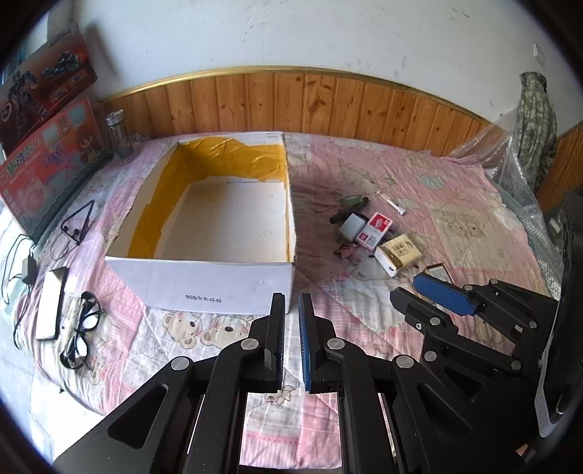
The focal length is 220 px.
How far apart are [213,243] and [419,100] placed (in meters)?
0.67

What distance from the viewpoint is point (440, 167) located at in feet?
1.87

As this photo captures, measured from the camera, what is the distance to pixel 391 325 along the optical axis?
0.29 meters

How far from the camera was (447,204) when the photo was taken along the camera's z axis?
45.7cm

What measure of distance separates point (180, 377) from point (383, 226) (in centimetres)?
34.5

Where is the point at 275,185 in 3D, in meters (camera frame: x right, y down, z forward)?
(-0.026, -0.121, 0.438)

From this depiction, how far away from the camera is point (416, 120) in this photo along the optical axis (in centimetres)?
52.2

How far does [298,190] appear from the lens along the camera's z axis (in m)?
0.44

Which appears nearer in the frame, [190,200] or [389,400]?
[389,400]

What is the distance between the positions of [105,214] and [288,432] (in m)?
0.54

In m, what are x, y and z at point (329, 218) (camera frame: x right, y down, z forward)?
(0.073, -0.047, 0.385)

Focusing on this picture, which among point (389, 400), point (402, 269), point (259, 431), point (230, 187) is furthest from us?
point (230, 187)

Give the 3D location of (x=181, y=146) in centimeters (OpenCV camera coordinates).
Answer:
(-20.7, -19.4, 37.0)

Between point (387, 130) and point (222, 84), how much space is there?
49.4 cm

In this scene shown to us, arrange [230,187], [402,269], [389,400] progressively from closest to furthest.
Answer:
[389,400] → [402,269] → [230,187]

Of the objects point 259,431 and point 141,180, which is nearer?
point 259,431

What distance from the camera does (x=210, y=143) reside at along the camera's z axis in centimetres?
37.5

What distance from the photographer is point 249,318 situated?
293mm

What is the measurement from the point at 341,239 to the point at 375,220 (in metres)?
0.07

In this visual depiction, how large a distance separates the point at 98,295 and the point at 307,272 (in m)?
0.36

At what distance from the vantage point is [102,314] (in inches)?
9.99

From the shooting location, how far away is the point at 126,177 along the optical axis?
46.5 centimetres
